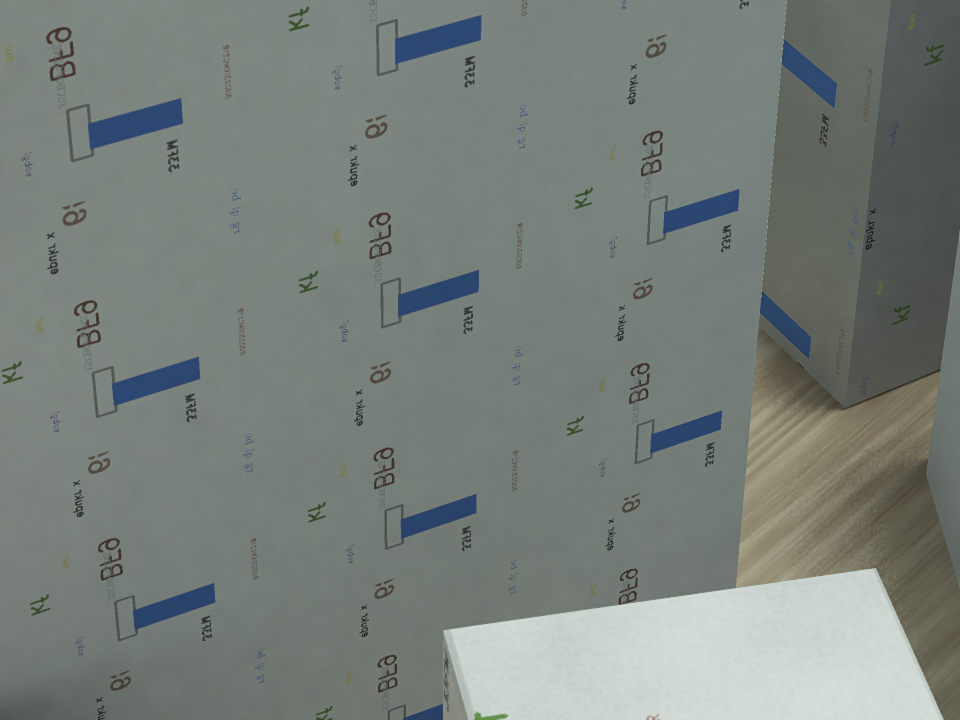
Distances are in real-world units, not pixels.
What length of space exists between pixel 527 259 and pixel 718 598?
133 mm

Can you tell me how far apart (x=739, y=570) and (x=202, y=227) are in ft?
0.819

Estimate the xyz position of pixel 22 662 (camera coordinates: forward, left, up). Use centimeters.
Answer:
(51.1, 7.7, -5.1)

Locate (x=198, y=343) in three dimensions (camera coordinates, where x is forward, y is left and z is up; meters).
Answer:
(0.487, 0.045, 0.003)

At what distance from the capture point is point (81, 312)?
471 millimetres

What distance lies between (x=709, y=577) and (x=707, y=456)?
0.033 m

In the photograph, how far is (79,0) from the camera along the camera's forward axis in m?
0.437

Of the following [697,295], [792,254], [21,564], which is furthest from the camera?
[792,254]

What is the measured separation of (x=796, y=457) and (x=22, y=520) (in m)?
0.273

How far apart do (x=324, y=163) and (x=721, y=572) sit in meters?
0.149

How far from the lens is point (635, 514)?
563mm

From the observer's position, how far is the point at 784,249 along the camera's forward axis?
2.402 ft

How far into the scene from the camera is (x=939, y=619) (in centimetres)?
67.8

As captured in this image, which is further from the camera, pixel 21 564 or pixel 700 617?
pixel 21 564

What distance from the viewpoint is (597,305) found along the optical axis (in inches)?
20.67

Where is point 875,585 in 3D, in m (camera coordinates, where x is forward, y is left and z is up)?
(0.390, -0.051, -0.029)

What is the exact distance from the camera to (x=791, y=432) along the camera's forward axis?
2.383 feet

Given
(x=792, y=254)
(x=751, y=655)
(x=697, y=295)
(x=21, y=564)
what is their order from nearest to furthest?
(x=751, y=655) < (x=21, y=564) < (x=697, y=295) < (x=792, y=254)

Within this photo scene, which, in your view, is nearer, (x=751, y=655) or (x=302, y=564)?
(x=751, y=655)

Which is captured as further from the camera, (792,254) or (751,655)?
(792,254)

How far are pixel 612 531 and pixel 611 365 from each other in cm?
4.1

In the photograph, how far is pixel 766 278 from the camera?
745mm

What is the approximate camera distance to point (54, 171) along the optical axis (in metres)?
0.453
